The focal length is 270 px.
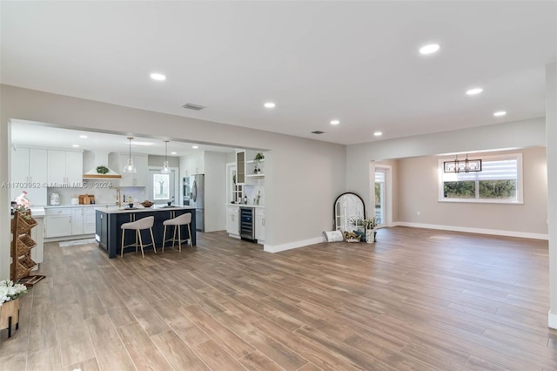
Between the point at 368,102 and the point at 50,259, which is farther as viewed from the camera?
the point at 50,259

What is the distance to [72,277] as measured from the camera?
4305mm

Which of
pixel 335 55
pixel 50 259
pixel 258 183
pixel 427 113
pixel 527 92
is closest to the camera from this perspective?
pixel 335 55

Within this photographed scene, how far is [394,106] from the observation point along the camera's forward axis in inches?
160

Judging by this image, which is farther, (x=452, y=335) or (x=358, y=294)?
(x=358, y=294)

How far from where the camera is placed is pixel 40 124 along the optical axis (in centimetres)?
343

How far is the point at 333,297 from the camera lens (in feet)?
11.3

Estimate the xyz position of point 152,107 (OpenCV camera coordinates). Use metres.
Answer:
(-1.87, -1.16, 3.97)

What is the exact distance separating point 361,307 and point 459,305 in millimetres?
1179

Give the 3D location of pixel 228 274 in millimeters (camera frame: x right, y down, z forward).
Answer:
(-826, 1473, 4402)

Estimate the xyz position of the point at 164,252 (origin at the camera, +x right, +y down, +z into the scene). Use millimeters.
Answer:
(-2584, 1523, 6020)

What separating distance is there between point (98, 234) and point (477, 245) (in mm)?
9419

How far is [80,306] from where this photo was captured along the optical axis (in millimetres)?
3240

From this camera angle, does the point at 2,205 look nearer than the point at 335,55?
No

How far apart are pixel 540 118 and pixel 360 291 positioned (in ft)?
14.8

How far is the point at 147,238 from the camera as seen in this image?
21.0 ft

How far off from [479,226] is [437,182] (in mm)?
1775

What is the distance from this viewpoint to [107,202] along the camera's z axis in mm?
8672

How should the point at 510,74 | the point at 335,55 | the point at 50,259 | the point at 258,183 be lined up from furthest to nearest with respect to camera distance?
the point at 258,183
the point at 50,259
the point at 510,74
the point at 335,55

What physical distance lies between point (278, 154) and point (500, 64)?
160 inches

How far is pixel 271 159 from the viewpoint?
595cm

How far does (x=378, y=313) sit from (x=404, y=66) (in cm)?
266

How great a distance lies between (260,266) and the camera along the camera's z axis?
484 centimetres
